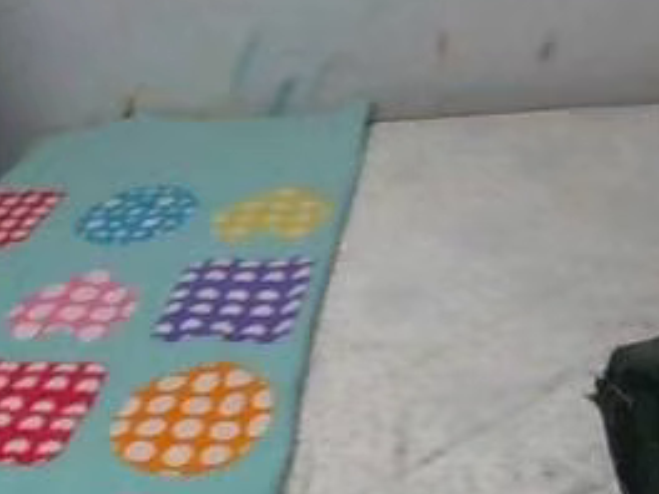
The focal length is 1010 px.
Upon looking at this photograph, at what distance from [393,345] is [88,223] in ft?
1.30

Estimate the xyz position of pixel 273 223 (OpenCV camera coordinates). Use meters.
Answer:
(-0.059, -0.023, 1.021)

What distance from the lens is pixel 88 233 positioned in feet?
3.42

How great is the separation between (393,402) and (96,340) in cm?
26.9

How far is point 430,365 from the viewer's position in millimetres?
798

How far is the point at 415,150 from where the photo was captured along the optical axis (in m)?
1.16

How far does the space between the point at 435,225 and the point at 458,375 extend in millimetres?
244

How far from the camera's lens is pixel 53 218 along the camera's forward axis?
1.08m

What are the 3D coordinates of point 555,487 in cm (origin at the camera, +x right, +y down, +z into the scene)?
(14.1, 15.4, 66.5)

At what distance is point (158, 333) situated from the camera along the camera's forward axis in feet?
2.83

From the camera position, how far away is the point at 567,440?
70.7 cm

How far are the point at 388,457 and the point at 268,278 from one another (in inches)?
10.63

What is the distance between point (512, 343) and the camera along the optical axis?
816 mm

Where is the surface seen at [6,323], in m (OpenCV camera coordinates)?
(-0.295, 0.069, 0.898)

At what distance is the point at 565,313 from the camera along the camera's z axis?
846mm

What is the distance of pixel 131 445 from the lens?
0.73 meters
